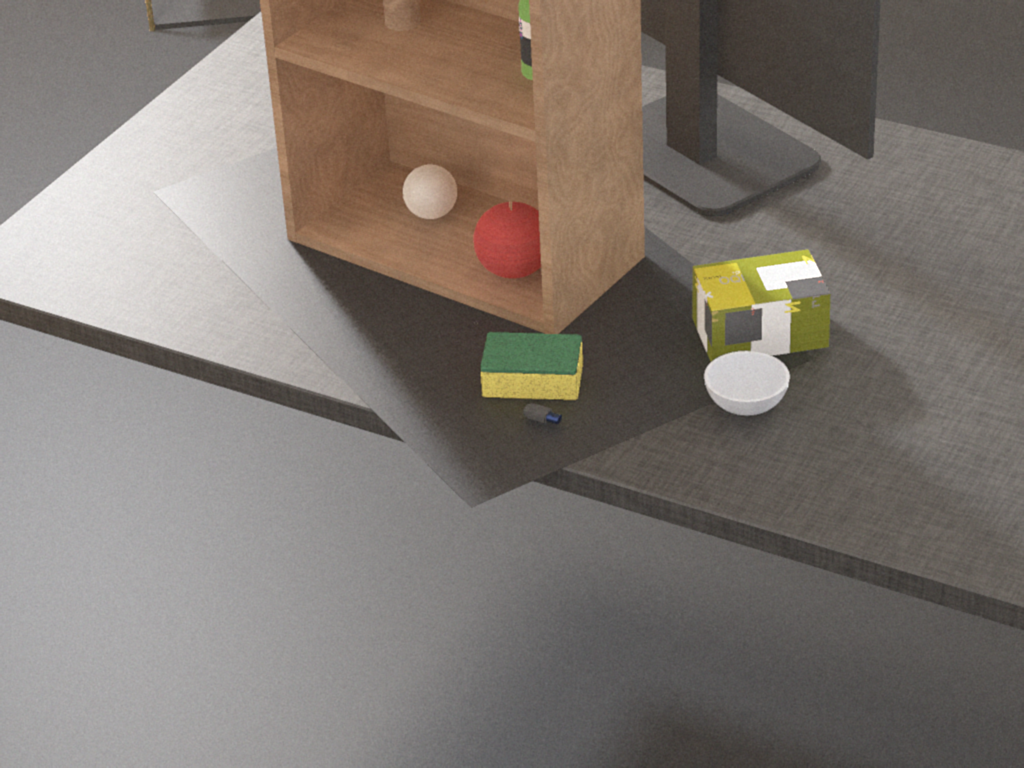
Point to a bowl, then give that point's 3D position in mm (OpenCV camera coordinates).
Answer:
[746,382], at (224, -1, 2489)

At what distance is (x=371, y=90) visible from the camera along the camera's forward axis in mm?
2758

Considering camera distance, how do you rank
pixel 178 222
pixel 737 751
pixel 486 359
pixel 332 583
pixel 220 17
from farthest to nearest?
pixel 220 17 > pixel 332 583 > pixel 737 751 > pixel 178 222 > pixel 486 359

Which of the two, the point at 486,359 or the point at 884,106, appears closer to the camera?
the point at 486,359

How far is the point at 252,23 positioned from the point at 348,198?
0.439 meters

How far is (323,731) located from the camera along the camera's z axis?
3.037 m

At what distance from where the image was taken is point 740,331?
250.8cm

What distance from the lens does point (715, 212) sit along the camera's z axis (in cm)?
273.1

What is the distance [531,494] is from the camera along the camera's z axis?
3370mm

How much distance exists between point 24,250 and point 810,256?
32.66 inches

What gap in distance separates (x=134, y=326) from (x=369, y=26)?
15.11 inches

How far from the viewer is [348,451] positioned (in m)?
3.459

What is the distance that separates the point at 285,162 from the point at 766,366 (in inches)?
21.82

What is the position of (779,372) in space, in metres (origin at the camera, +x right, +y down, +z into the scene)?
(0.254, -0.011, 2.471)

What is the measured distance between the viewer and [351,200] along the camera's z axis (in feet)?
9.087

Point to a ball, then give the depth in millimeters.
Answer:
(430, 191), 2695 millimeters

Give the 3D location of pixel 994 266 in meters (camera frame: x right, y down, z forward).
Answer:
(0.490, -0.119, 2.639)

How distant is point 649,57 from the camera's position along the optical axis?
4263 mm

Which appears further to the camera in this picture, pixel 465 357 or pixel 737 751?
pixel 737 751
